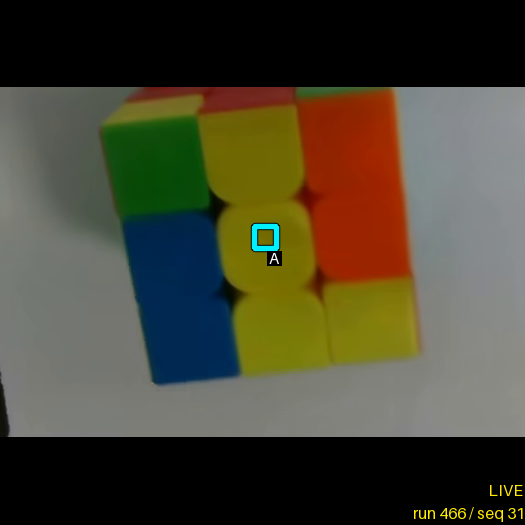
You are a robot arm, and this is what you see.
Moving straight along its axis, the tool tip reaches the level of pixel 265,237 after 28 mm.
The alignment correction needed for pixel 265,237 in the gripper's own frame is 6 mm left and 11 mm up.
